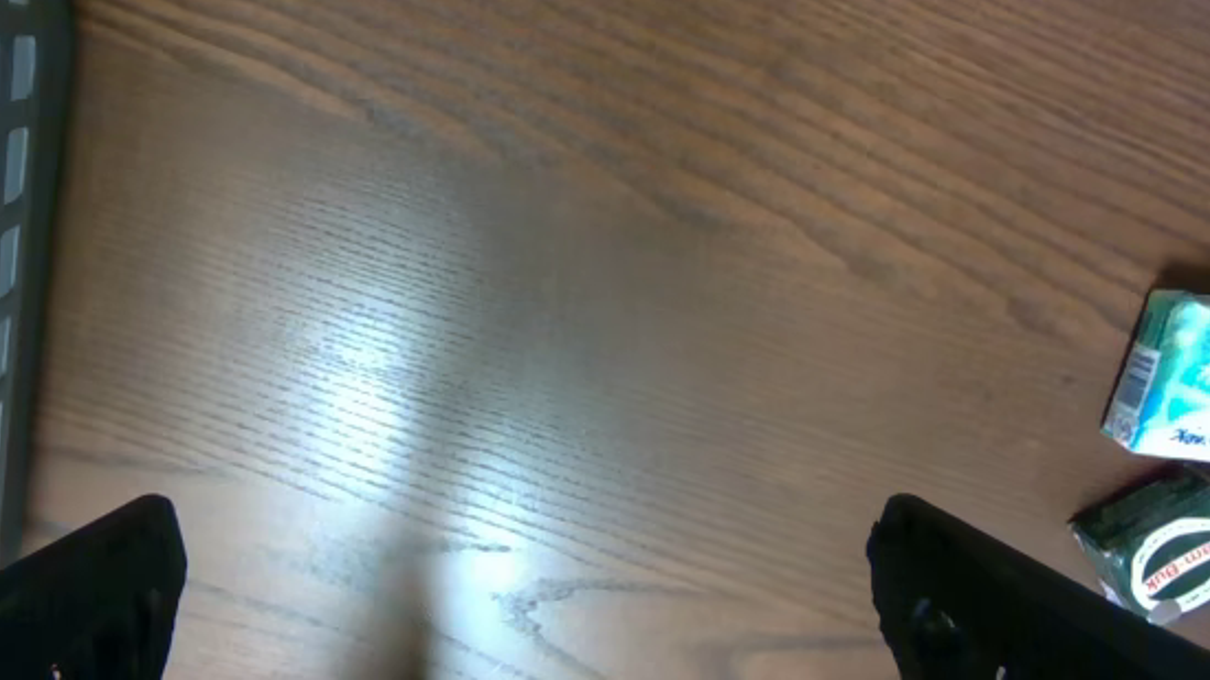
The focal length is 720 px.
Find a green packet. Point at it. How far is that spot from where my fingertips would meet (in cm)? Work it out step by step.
Where the fingertips would meet: at (511, 538), depth ≈ 9.5 cm
Green packet: at (1162, 414), depth ≈ 32.6 cm
Ahead = object depth − fingertip depth = 32.6 − 9.5 = 23.1 cm
Right of the fingertips ≈ 29.8 cm
Down from the fingertips ≈ 2.6 cm
Total distance = √(ahead² + right² + down²) = √(23.1² + 29.8² + 2.6²) = 37.8 cm
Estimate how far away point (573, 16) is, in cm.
28.2
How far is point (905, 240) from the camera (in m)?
0.319
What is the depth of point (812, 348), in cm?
33.2
